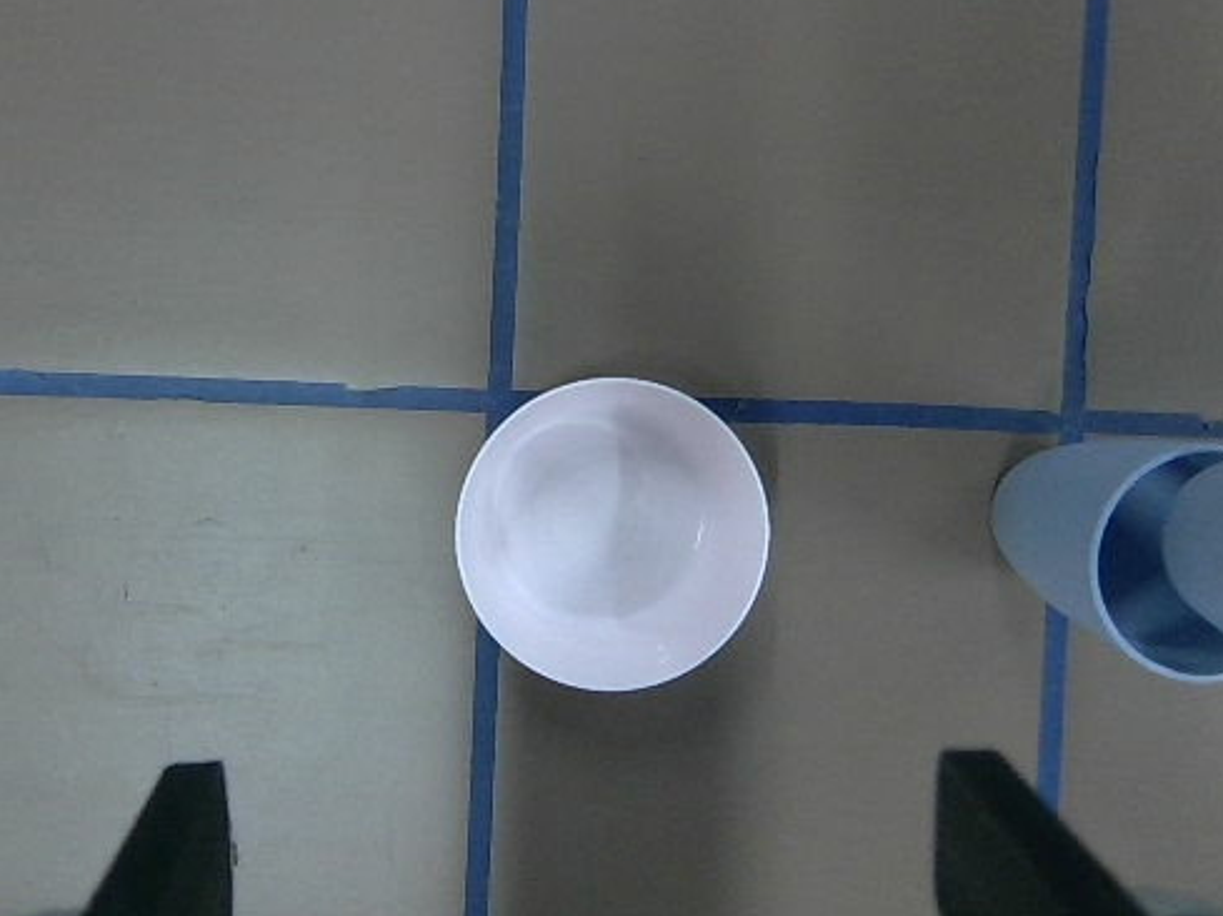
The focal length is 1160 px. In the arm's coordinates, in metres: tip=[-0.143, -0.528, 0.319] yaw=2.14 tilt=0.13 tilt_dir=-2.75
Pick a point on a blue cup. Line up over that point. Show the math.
Blue cup: pixel (1081, 516)
Spot straight below the gripper: (504, 518)
Error right in the image: about 0.195 m
Error up in the image: about 0.007 m
Image right, in the arm's axes = (cos(yaw), sin(yaw)) = (cos(2.14), sin(2.14)) = (-0.539, 0.842)
Image up, in the arm's axes = (-sin(yaw), cos(yaw)) = (-0.842, -0.539)
Move = error right * image right + error up * image up = 0.195 * (-0.539, 0.842) + 0.007 * (-0.842, -0.539) = (-0.111, 0.160) m
Target = tip + move = (-0.143, -0.528) + (-0.111, 0.160) = (-0.254, -0.368) m
Length of the move = sqrt((-0.111)^2 + 0.160^2) = 0.195 m
Lined up before the move (within 0.02 m)? 0.195 >= 0.02, so no
